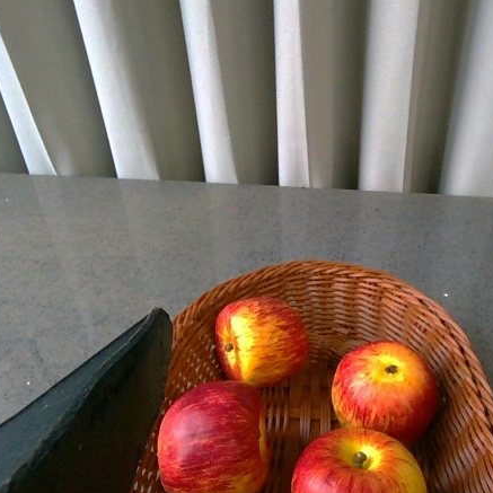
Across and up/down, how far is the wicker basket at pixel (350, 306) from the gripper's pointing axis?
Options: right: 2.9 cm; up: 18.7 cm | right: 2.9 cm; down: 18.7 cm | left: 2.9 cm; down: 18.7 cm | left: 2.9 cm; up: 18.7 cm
right: 2.9 cm; down: 18.7 cm
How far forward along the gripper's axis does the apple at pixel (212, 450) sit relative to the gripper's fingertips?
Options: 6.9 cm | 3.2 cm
6.9 cm
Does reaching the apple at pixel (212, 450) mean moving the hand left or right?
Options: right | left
left
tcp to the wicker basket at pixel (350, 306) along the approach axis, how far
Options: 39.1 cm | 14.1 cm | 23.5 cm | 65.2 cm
23.5 cm
